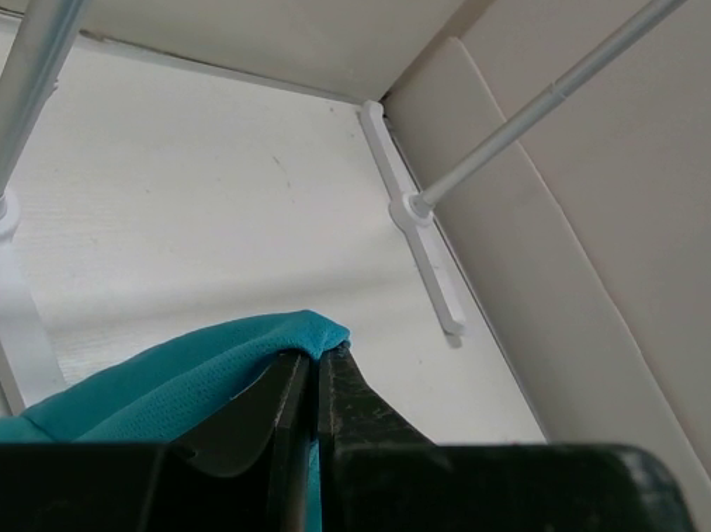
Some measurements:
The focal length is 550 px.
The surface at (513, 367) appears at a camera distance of 79 centimetres.
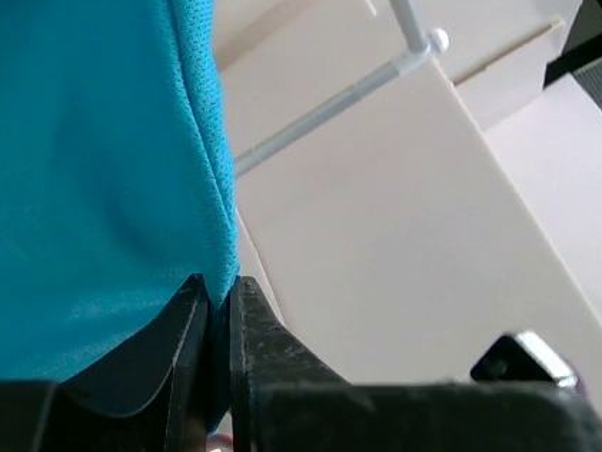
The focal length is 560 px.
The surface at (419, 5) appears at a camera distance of 114 centimetres.
